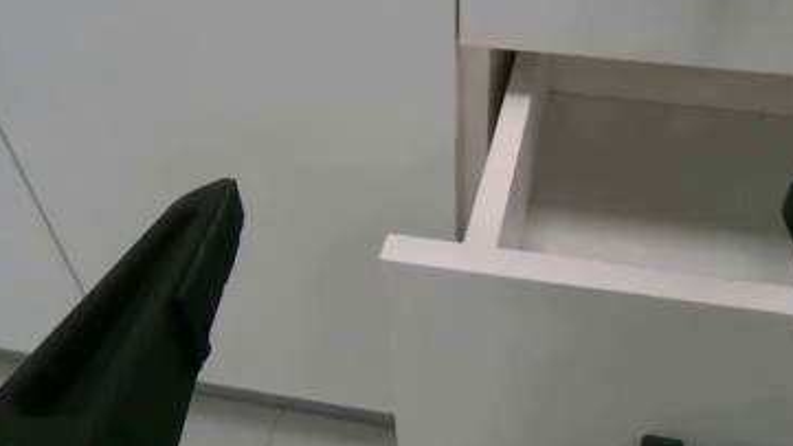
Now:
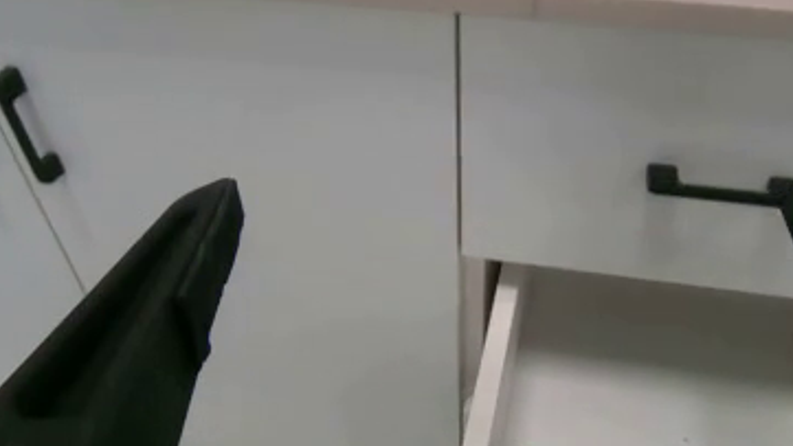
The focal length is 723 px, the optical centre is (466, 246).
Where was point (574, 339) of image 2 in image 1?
[598, 199]
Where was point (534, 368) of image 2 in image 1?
[551, 227]
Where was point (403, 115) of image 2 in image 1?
out of view
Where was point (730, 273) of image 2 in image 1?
out of view
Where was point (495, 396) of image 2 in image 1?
[505, 199]
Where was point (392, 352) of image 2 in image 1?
[376, 199]
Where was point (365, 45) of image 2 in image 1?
out of view
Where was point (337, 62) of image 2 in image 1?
out of view
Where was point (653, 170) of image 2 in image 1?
out of view
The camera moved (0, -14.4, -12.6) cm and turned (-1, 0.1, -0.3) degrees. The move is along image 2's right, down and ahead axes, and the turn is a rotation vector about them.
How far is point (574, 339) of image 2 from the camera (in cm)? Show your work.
Match in image 1: (598, 199)
Lens distortion: small
Without the rotation = (598, 199) rotated by (1, -0.1, 0.3) degrees = (597, 187)
Parallax in y = 187 - 339 = -152 px
Pixels from centre = 187 - 246 = -59 px
Depth = (focal length · move down - pixels from centre · move ahead) / parallax = (723 · (-14.4) - (-59) · (-12.6)) / (-152) = (-10411.2 - 743.4) / (-152) = -11154.6 / (-152) = 73.4 cm
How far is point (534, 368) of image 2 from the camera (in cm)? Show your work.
Match in image 1: (551, 227)
Lens distortion: small
Without the rotation = (551, 227) rotated by (1, -0.1, 0.3) degrees = (550, 215)
Parallax in y = 215 - 368 = -153 px
Pixels from centre = 215 - 246 = -31 px
Depth = (focal length · move down - pixels from centre · move ahead) / parallax = (723 · (-14.4) - (-31) · (-12.6)) / (-153) = (-10411.2 - 390.6) / (-153) = -10801.8 / (-153) = 70.6 cm
